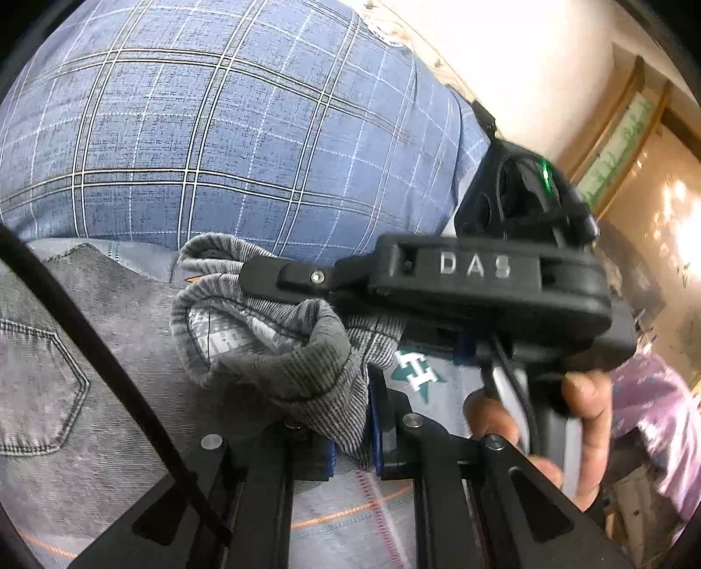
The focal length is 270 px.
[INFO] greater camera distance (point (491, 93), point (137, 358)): Point (491, 93)
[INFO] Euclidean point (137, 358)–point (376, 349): 19.9 centimetres
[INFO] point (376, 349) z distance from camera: 10.9 centimetres
